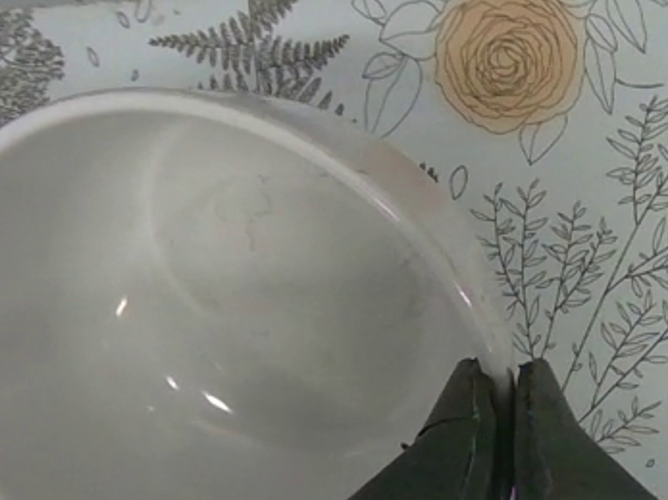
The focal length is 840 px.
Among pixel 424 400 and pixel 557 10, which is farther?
pixel 557 10

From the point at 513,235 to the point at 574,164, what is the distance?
0.085 ft

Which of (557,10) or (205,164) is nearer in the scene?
(205,164)

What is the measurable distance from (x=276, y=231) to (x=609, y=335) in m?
0.099

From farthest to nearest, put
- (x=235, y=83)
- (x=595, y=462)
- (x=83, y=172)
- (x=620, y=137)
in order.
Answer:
(x=235, y=83) > (x=620, y=137) > (x=83, y=172) > (x=595, y=462)

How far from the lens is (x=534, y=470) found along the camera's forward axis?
90 mm

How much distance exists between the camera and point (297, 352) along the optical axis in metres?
0.186

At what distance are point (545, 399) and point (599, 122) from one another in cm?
11.5

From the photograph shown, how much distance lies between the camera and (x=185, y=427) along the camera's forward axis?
0.619 feet

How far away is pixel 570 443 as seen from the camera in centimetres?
9.8

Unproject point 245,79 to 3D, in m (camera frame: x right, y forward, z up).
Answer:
(-0.024, 0.250, 0.049)

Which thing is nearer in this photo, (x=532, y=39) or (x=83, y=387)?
(x=83, y=387)

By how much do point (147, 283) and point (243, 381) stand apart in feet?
0.095

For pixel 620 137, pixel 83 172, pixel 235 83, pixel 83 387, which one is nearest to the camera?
pixel 83 172

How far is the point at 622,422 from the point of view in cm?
22.0

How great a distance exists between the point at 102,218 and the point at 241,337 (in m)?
0.038

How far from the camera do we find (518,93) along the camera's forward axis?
0.711 feet

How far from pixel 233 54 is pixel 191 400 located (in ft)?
0.349

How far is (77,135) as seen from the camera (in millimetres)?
150

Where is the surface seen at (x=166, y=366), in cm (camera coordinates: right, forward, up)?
(-3.5, 19.0, -2.5)

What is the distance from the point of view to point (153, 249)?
0.598 ft

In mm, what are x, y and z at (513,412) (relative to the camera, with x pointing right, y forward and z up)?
(26, 119, -24)

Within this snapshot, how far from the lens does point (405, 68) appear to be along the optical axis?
229 millimetres
